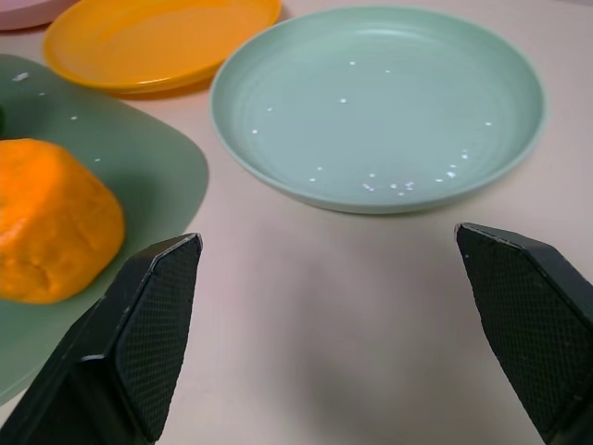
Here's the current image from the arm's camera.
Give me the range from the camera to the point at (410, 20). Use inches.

10.6 in

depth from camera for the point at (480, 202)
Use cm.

18.3 cm

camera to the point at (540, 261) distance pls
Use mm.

70 mm

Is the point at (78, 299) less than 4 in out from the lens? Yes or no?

no

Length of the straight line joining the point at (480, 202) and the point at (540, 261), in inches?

4.8 in

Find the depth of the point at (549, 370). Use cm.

6.6 cm

